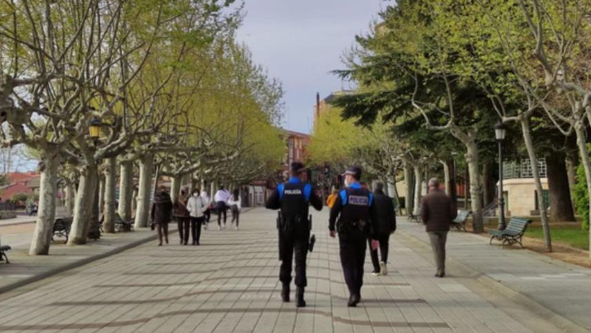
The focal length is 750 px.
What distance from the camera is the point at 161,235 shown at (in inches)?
943

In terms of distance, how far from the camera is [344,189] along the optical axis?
10374 mm

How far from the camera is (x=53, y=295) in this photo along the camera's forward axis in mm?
12182

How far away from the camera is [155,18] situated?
22097 millimetres

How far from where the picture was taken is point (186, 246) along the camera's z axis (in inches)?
922

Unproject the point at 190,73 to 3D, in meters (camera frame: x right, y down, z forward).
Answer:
(-4.40, -3.89, 31.65)

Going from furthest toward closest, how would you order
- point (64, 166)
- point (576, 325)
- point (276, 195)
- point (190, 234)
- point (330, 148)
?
point (330, 148)
point (64, 166)
point (190, 234)
point (276, 195)
point (576, 325)

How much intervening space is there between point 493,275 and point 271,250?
8.41 meters

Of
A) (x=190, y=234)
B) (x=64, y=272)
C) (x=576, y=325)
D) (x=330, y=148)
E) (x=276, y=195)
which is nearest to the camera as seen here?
(x=576, y=325)

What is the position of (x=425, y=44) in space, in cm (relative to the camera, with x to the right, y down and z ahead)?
(432, -403, 2490)

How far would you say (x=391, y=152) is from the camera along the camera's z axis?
47.2 metres

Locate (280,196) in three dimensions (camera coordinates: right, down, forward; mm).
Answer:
(-198, 411, 10259)

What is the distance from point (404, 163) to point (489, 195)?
13.5 metres

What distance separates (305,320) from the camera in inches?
354

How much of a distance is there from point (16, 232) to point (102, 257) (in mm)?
17150

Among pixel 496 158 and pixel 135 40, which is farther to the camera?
pixel 496 158

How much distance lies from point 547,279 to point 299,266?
18.4 ft

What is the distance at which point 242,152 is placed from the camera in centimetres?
6445

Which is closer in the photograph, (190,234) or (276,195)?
(276,195)

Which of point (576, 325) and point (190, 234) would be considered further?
point (190, 234)

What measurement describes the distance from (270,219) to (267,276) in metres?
34.4

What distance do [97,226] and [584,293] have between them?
1775 cm

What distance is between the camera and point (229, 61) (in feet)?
119
